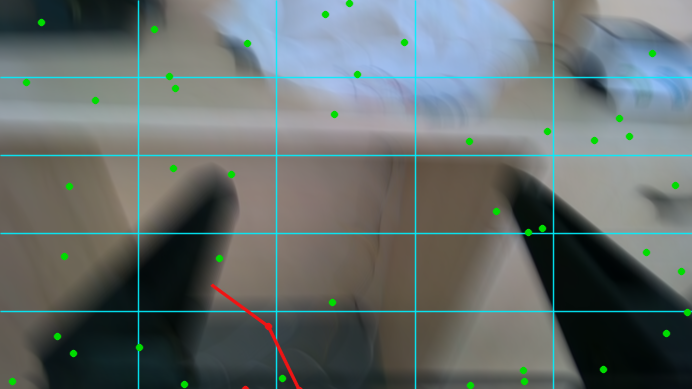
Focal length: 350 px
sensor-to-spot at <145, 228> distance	39.5 inches.
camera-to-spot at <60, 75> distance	15.6 inches.
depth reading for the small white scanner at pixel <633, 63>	16.2 inches.
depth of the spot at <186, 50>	19.4 inches.
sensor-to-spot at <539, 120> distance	15.1 inches.
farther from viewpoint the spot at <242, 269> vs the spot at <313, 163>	The spot at <242, 269>.
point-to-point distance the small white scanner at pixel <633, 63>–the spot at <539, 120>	6.0 inches.
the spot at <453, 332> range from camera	22.2 inches.
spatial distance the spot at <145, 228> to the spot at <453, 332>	34.4 inches.
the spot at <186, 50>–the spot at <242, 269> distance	30.7 inches.
